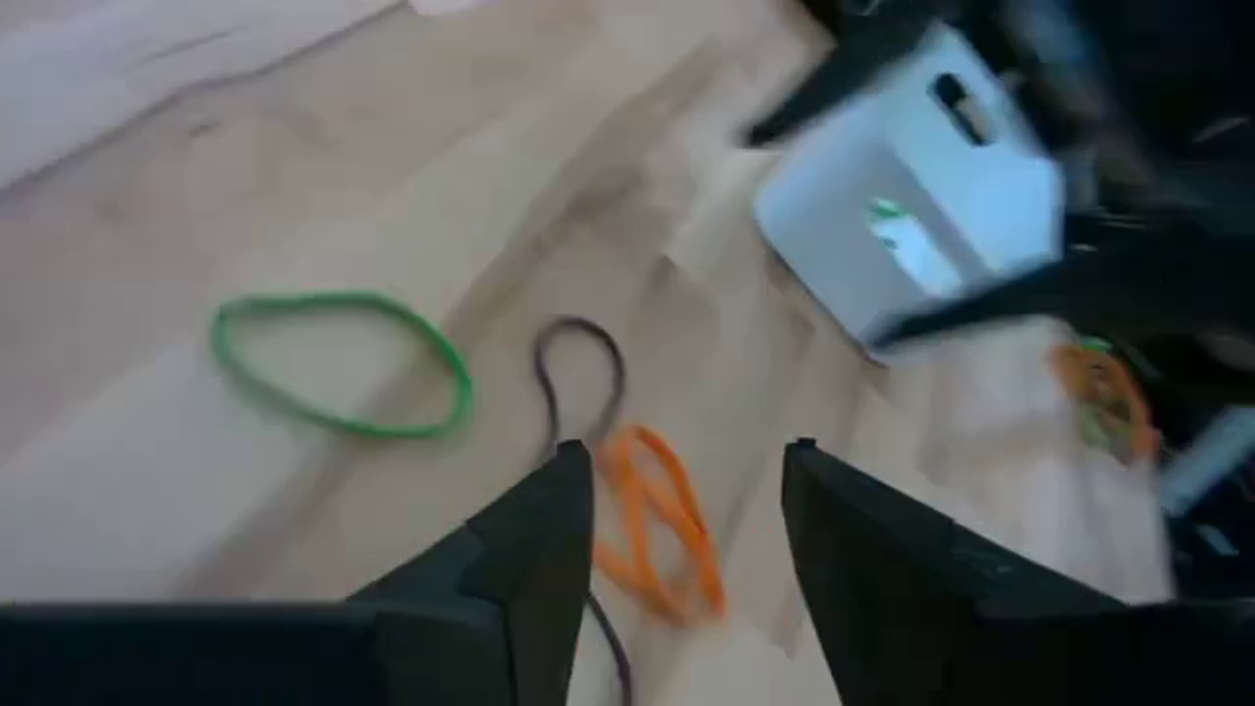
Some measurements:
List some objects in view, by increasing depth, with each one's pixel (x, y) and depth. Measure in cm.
- orange rubber band: [636, 573], 21.2 cm
- black rubber band: [610, 412], 23.2 cm

